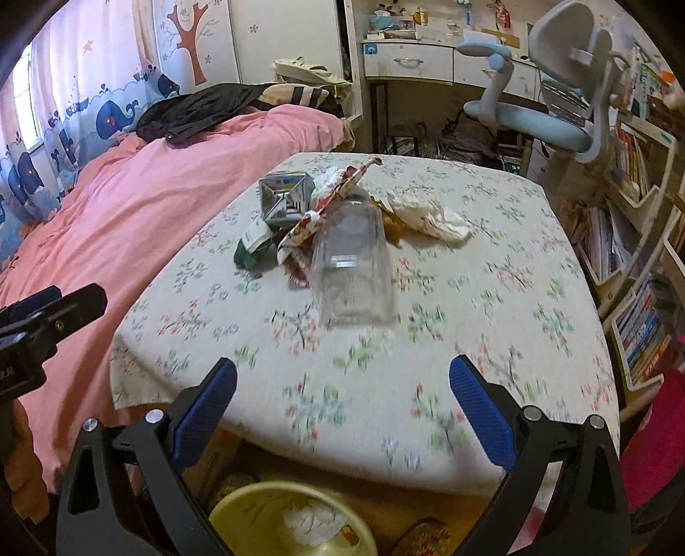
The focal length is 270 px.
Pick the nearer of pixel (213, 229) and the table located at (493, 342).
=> The table located at (493, 342)
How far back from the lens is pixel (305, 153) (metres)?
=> Around 0.527 metres
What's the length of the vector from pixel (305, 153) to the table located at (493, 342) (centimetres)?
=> Around 51.4 centimetres
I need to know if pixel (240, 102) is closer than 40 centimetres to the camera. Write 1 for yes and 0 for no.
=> 0
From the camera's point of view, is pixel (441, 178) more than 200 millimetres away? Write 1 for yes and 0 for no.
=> 1
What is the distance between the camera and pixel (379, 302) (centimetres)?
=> Around 21.6 centimetres
